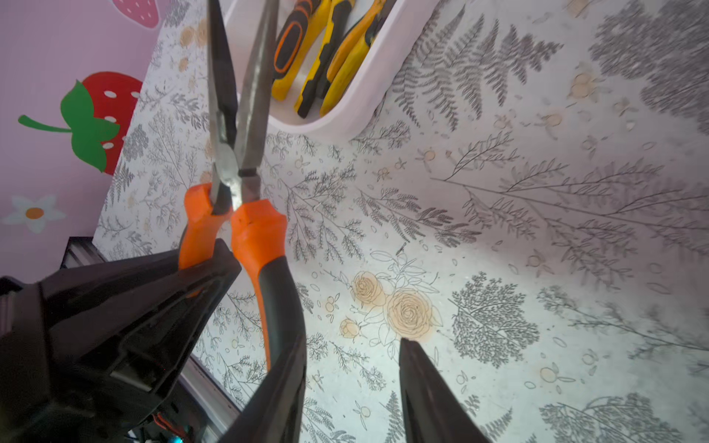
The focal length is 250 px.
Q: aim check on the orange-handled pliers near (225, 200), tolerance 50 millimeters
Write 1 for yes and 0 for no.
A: 0
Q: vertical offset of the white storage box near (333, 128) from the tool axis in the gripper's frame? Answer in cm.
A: up by 5.9
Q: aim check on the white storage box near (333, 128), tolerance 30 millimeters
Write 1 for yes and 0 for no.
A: 0
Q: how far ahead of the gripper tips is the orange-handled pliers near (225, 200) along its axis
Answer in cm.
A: 4.2
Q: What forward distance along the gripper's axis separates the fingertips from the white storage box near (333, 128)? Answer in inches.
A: 5.6
